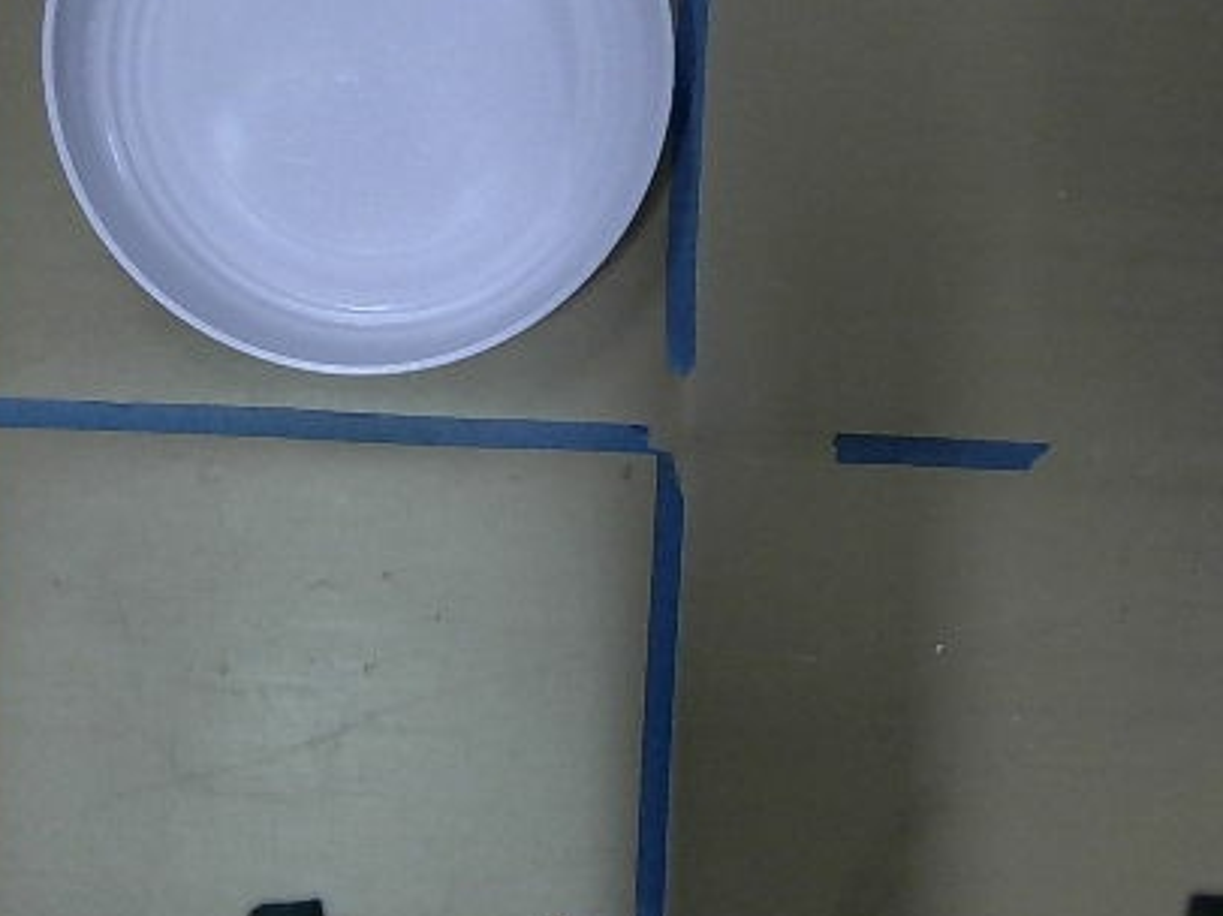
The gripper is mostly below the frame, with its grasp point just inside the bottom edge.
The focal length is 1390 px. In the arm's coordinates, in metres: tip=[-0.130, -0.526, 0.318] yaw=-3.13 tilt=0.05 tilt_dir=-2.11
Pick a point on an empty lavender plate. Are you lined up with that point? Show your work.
Empty lavender plate: at (362, 49)
Where the gripper would land: (667, 519)
Offset right in the picture ≈ -0.100 m
Offset up in the picture ≈ 0.160 m
Picture right, in the arm's axes = (cos(yaw), sin(yaw)) = (cos(-3.13), sin(-3.13)) = (-1.000, -0.012)
Picture up, in the arm's axes = (-sin(yaw), cos(yaw)) = (0.012, -1.000)
Move = offset right * picture right + offset up * picture up = -0.100 * (-1.000, -0.012) + 0.160 * (0.012, -1.000) = (0.102, -0.159) m
Target = tip + move = (-0.130, -0.526) + (0.102, -0.159) = (-0.028, -0.685) m
Distance to move = sqrt(0.102^2 + (-0.159)^2) = 0.189 m
Lined up (within 0.02 m)? 0.189 >= 0.02, so no
